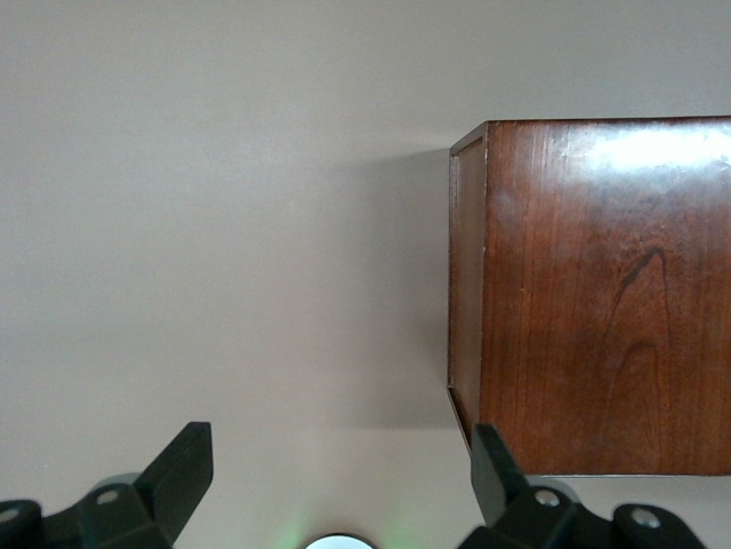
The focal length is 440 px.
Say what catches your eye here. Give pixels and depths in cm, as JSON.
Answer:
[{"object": "box", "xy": [595, 297], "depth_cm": 40.6}]

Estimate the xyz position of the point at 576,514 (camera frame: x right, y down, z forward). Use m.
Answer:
(0.048, 0.054, 0.101)

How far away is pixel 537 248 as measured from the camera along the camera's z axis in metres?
0.400

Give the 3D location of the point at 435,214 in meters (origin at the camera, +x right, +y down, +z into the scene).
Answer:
(0.091, -0.088, 0.603)

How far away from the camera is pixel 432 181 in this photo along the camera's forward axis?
1.954ft

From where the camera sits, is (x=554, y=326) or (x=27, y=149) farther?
(x=27, y=149)

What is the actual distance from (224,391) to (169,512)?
56.8 cm

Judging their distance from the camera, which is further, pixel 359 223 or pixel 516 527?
pixel 359 223

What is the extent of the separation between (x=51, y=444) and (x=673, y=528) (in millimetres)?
831

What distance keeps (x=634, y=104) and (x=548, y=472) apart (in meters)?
0.471

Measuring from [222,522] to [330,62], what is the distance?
0.701 m

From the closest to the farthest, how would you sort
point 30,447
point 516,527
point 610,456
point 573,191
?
point 516,527 → point 573,191 → point 610,456 → point 30,447

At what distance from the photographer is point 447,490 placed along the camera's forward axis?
2.216 feet

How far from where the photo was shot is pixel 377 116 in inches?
22.93

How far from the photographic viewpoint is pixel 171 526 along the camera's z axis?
0.409ft

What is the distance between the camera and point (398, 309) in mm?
627

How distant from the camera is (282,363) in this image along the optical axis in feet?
2.120

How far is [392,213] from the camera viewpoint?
60.5 centimetres
